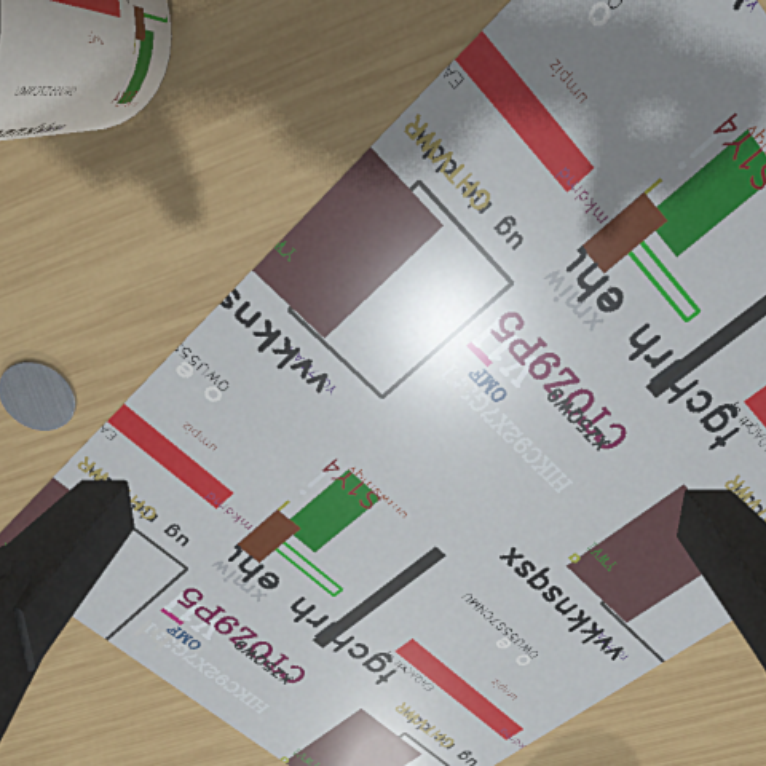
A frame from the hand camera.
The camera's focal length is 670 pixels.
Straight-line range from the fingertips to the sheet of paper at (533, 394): 105mm.
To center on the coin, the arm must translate left.
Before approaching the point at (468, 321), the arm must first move 18mm right and 9mm up.
